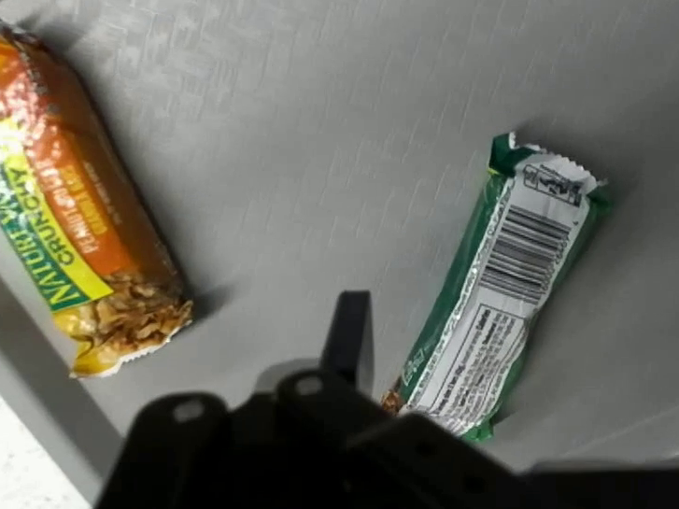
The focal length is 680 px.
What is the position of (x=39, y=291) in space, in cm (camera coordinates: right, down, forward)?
(-10.5, 1.3, 25.9)

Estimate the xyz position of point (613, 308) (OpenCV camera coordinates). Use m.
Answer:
(0.114, 0.023, 0.274)

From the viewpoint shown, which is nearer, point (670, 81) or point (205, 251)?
point (670, 81)

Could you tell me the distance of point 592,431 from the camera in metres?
0.295

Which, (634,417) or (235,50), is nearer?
(235,50)

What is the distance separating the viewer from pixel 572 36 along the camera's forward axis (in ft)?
0.779

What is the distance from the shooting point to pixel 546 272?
24.6cm

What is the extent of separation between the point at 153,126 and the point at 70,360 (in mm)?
105

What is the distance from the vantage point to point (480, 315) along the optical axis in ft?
0.823

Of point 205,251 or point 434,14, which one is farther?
point 205,251

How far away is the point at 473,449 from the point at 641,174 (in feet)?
0.659

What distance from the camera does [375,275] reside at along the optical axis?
0.276 meters

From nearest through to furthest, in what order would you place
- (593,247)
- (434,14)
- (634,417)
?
(434,14)
(593,247)
(634,417)

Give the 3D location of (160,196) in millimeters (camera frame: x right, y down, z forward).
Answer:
(-67, -22, 270)

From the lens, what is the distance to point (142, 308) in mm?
259

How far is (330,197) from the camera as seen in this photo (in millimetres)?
266

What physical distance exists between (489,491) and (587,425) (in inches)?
9.39

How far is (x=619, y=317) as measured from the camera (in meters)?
0.275

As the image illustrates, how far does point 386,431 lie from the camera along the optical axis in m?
0.094

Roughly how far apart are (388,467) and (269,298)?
7.76 inches

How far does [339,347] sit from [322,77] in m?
0.145

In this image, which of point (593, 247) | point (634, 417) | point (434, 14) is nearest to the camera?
point (434, 14)

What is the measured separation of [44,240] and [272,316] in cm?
8.7
